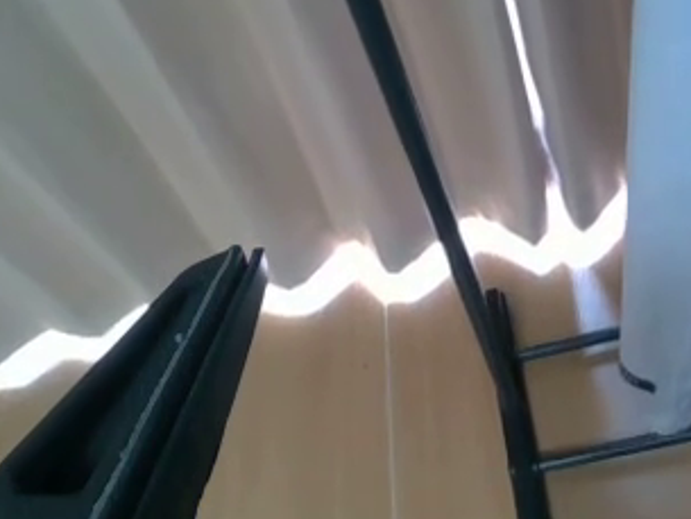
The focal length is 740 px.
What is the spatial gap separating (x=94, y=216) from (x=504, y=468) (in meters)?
0.60

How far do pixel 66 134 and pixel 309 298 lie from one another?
395 millimetres

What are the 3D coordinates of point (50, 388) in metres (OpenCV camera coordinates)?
(-0.461, 0.209, 1.260)

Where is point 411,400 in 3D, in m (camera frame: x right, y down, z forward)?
(0.090, 0.187, 0.969)

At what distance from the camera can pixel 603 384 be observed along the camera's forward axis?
2.868 feet

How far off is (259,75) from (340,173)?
6.43 inches

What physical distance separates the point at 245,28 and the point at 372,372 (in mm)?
474

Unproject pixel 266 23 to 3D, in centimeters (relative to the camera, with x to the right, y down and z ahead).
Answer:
(-7.6, -24.2, 79.2)

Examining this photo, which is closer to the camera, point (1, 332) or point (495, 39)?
point (495, 39)

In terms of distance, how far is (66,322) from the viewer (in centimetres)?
117.1

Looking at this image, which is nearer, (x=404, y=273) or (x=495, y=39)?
(x=495, y=39)

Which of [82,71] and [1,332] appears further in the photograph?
[1,332]

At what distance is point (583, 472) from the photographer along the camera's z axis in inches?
32.07

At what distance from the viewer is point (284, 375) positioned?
42.44 inches

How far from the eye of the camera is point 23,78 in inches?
33.52

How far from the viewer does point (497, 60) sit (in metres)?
0.82

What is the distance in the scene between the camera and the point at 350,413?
3.268 ft

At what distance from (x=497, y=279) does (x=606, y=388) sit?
0.24 meters

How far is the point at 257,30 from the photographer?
2.638 feet

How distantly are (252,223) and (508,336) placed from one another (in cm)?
36.9

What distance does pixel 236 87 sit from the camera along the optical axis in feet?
2.81
